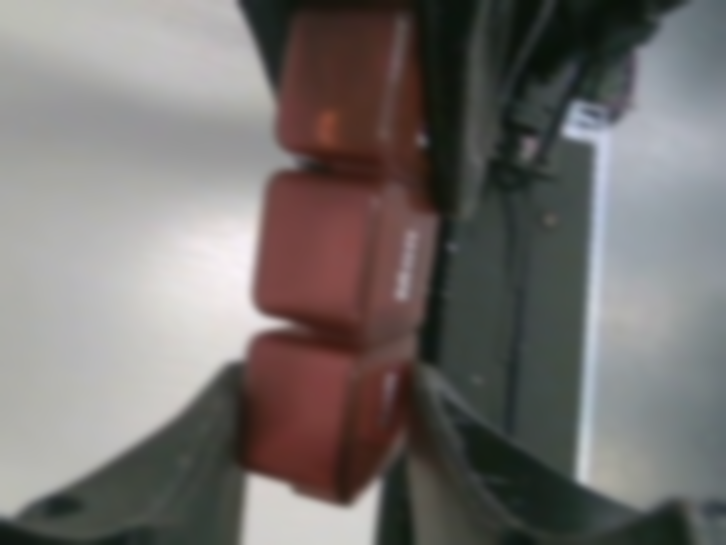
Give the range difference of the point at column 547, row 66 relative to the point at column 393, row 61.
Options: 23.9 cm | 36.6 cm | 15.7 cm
36.6 cm

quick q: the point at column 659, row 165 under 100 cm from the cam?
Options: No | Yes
Yes

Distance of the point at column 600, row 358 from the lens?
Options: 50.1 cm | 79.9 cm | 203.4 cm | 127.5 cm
50.1 cm

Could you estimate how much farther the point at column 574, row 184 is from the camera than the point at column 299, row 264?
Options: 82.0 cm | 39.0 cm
39.0 cm

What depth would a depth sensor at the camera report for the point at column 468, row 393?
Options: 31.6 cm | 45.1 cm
45.1 cm

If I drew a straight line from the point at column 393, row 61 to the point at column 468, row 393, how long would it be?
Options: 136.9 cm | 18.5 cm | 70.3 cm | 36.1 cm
36.1 cm

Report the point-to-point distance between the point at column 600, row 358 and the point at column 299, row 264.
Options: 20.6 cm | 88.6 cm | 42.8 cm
42.8 cm

